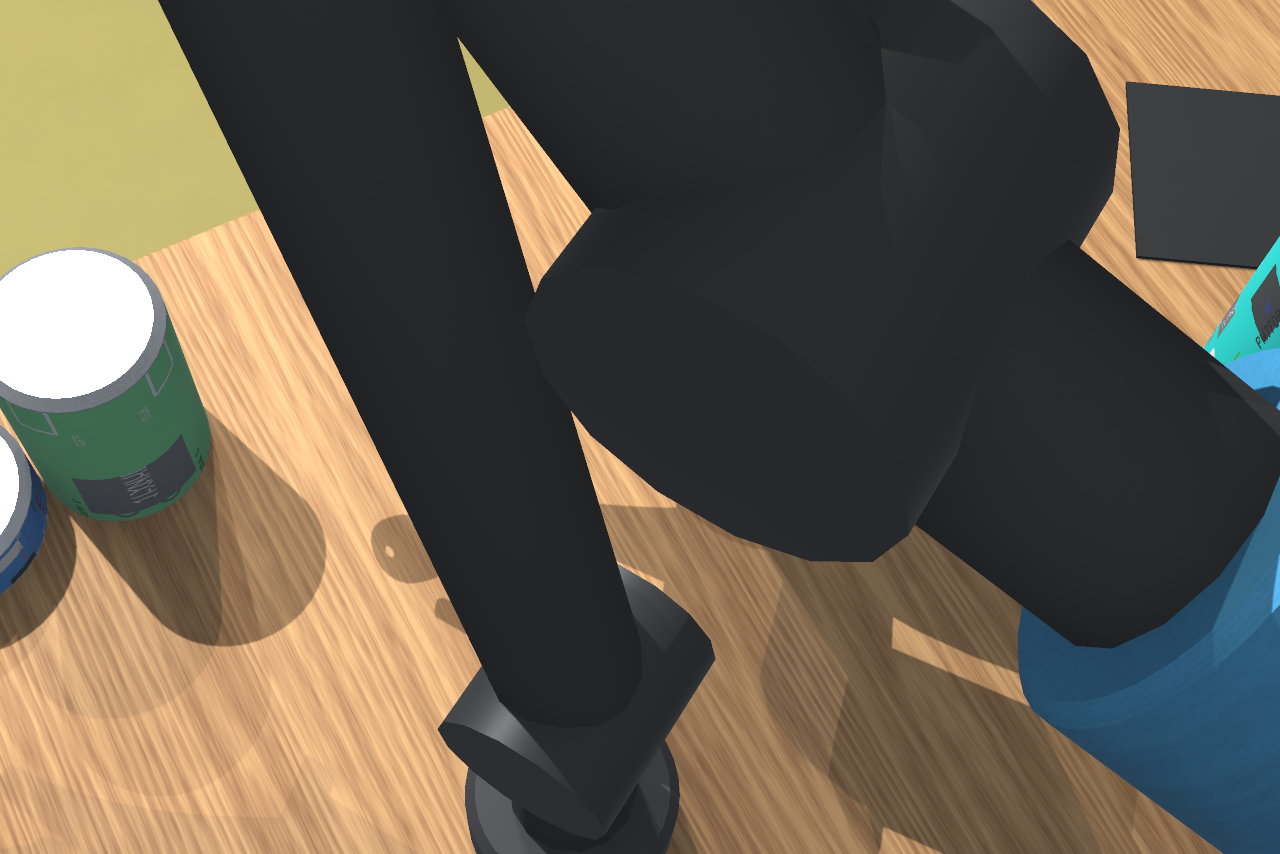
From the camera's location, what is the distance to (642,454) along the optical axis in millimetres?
270

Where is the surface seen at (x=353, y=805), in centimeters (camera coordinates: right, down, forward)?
(-11.5, 15.3, 70.1)

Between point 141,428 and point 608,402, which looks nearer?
point 608,402

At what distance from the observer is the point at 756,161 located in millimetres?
230

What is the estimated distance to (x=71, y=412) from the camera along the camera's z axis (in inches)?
25.88

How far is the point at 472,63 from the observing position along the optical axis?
162.1 centimetres

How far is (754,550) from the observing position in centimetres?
76.1

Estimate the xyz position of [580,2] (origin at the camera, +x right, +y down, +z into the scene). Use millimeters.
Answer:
(-8, -54, 221)

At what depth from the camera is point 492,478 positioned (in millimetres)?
414

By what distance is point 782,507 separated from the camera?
25.8 centimetres

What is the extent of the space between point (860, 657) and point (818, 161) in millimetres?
530

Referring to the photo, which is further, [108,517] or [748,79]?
[108,517]

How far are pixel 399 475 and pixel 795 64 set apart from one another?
217 millimetres

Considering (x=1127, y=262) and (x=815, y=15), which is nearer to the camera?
(x=815, y=15)

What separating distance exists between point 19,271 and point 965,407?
525 millimetres

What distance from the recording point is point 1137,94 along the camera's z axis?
882 millimetres

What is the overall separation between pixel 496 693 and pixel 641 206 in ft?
1.050

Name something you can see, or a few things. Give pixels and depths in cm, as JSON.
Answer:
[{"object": "can", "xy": [99, 384], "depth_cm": 65.8}]
